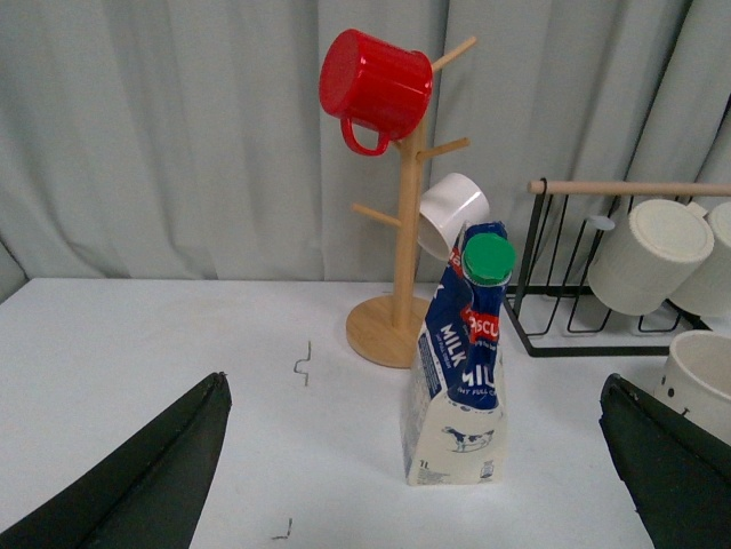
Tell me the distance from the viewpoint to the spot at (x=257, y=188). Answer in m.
0.527

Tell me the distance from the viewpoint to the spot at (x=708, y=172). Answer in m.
0.523

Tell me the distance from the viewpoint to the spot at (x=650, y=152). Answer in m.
0.511

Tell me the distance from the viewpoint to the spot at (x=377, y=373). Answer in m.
0.476

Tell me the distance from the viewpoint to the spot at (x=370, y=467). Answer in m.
0.379

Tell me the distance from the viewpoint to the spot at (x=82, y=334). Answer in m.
0.521

